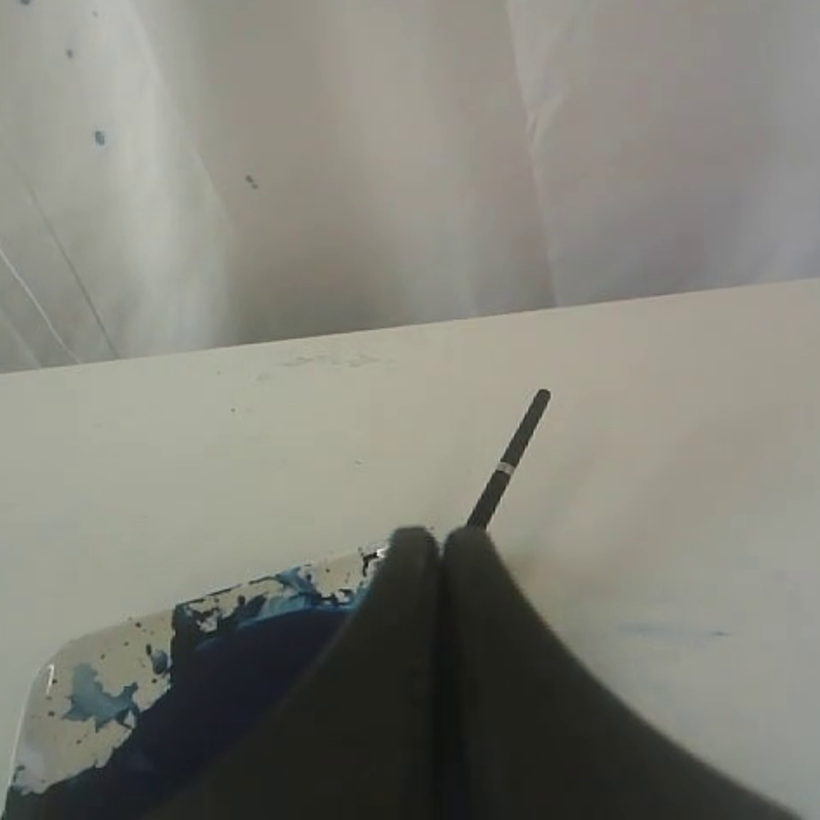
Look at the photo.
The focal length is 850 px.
[request] Quick sanity check: is the paint dish at (141,699) closer than 200 mm to the end effector tips? Write 1 for yes and 0 for no.
[reply] 0
